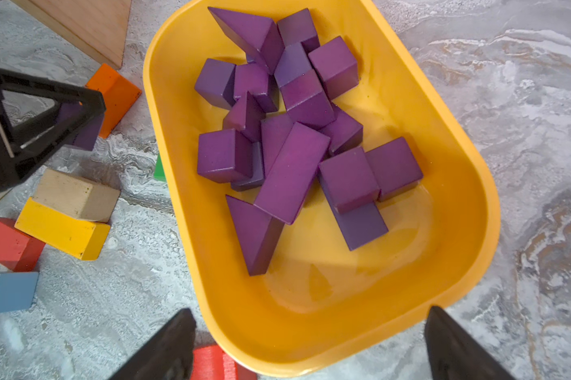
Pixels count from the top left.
Operator: How far forward along the approach axis does the purple brick seen at (282, 194) sit relative to the gripper's fingertips in inches? Return JSON.
Robot: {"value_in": 3.8}
Operator: Should the hand be moved left or right to match up with the red block seen at (4, 242)? Return JSON.
Robot: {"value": "left"}
Operator: How far forward must the end effector still travel before its fingertips come level with the red block seen at (4, 242) in inches? Return JSON.
Robot: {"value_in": 5.2}
Operator: Lateral offset direction of the purple brick seen at (282, 194) relative to the TCP: left or right? Return JSON.
Robot: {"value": "left"}
